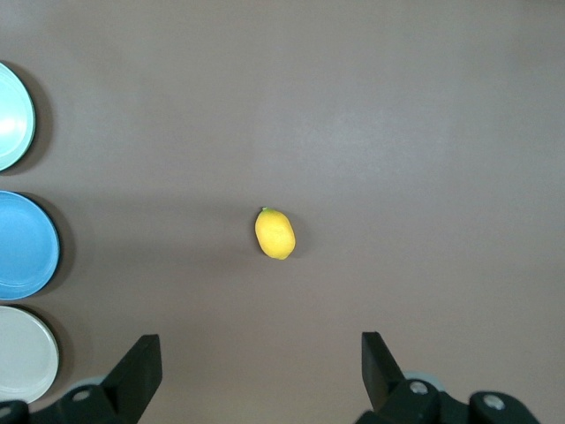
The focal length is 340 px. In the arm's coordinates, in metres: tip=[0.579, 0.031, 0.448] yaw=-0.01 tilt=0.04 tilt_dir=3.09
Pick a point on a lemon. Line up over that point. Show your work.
Lemon: at (274, 229)
Spot straight below the gripper: (284, 222)
Error right in the picture ~ -0.018 m
Error up in the picture ~ -0.010 m
Picture right, in the arm's axes = (cos(yaw), sin(yaw)) = (cos(-0.01), sin(-0.01)) = (1.000, -0.010)
Picture up, in the arm's axes = (-sin(yaw), cos(yaw)) = (0.010, 1.000)
Move = error right * picture right + error up * picture up = -0.018 * (1.000, -0.010) + (-0.010) * (0.010, 1.000) = (-0.018, -0.010) m
Target = tip + move = (0.579, 0.031) + (-0.018, -0.010) = (0.561, 0.021) m
Distance to move = sqrt((-0.018)**2 + (-0.010)**2) = 0.021 m
Lined up before the move (within 0.02 m)? 0.021 >= 0.02, so no
